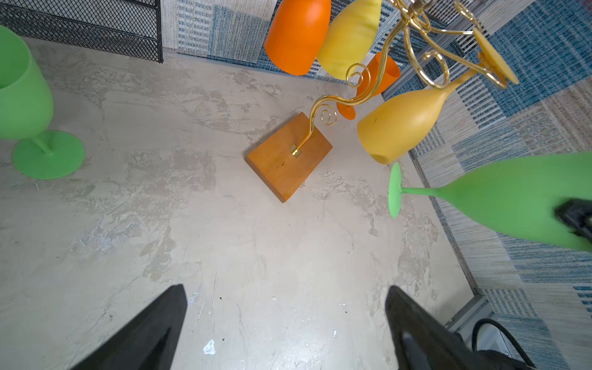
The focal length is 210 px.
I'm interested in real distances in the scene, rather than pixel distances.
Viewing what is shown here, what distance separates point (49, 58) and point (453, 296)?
102.7 centimetres

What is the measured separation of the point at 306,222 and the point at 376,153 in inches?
7.96

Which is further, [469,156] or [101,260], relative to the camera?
[469,156]

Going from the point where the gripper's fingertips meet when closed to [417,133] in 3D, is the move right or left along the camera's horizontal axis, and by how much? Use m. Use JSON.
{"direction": "right", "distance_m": 0.188}

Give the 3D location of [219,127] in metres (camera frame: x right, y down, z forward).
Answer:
(-0.139, -0.102, 0.444)

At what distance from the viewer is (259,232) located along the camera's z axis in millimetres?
398

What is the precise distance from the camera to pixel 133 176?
0.342m

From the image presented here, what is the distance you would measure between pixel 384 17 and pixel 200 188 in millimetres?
634

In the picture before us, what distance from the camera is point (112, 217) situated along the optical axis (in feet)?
1.017

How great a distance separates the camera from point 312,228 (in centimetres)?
45.3

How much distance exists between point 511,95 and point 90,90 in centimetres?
97.0

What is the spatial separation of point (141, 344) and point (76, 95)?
454 millimetres

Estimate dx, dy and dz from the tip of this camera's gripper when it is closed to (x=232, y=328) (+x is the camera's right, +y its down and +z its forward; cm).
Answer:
(-8.0, 16.8, 23.0)

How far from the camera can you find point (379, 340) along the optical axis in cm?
42.6

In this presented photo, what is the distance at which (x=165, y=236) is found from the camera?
1.084ft

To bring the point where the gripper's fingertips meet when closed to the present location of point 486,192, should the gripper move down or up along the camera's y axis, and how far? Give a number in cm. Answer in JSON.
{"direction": "up", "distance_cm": 3.7}

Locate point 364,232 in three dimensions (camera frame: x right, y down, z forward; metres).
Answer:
(0.200, 0.125, 0.515)

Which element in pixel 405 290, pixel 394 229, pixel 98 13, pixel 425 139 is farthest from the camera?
pixel 425 139

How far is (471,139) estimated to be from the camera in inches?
25.16

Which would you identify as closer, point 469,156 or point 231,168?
point 231,168

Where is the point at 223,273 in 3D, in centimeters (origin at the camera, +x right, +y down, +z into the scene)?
(-10.1, 14.8, 34.7)

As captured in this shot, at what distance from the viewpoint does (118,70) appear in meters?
0.396

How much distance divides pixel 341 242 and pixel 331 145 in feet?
0.752

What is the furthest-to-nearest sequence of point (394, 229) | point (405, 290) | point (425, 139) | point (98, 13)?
point (425, 139), point (394, 229), point (405, 290), point (98, 13)

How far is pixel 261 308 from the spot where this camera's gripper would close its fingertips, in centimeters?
30.4

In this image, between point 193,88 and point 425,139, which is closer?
point 193,88

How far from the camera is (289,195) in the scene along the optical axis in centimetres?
43.5
